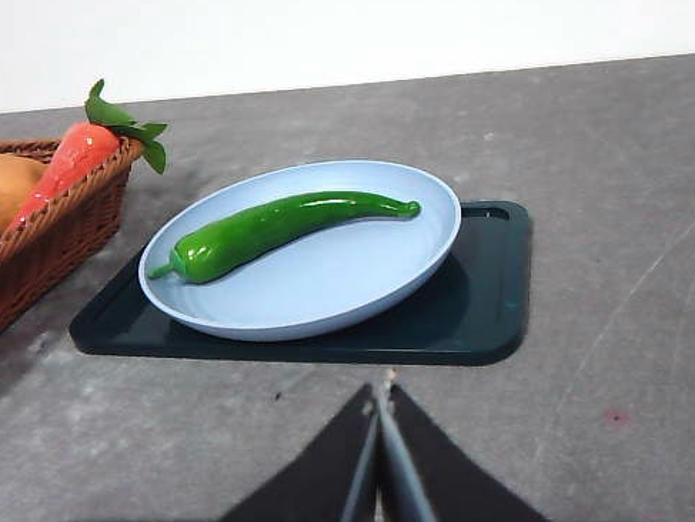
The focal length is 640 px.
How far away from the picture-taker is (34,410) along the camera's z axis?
0.344 metres

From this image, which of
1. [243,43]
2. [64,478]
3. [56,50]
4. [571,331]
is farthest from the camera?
[56,50]

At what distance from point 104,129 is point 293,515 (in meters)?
0.457

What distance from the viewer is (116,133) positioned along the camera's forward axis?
497 millimetres

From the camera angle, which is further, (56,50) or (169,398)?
(56,50)

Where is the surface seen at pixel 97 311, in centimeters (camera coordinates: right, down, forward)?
(-15.4, 3.2, 40.7)

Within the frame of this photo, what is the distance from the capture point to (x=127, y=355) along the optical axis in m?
0.374

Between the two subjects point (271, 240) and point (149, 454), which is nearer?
point (149, 454)

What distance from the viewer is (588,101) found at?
1.882 feet

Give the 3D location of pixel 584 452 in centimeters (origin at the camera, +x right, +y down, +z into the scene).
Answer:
(9.7, 7.8, 25.7)

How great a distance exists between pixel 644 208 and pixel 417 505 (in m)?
0.373

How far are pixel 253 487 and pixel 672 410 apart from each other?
18.1cm

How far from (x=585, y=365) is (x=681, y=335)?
5.0 cm

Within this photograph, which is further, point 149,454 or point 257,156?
point 257,156

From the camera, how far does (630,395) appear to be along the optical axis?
27.8 cm

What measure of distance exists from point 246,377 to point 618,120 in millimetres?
381

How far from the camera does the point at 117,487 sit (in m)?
0.289

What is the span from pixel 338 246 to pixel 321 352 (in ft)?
0.355

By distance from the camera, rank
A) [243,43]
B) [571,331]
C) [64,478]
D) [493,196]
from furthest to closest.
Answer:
[243,43], [493,196], [571,331], [64,478]

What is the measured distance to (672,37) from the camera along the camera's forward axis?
630 millimetres

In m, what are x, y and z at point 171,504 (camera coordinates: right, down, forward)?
(-0.074, 0.103, 0.275)

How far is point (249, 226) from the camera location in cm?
41.8

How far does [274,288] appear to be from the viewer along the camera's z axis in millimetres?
396
